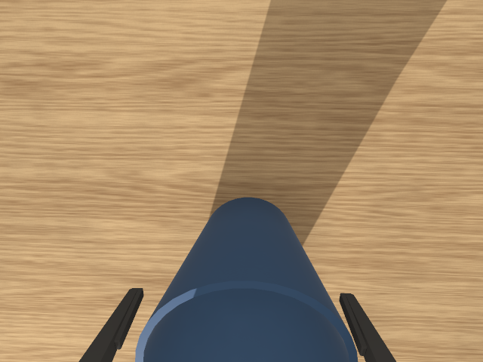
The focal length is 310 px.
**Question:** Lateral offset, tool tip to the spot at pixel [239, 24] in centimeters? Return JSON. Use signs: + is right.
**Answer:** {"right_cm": -0.2}

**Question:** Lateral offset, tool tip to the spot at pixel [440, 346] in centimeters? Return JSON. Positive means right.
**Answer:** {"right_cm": 14.8}

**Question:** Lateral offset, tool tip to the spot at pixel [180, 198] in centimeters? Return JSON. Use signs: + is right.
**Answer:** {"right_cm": -4.0}

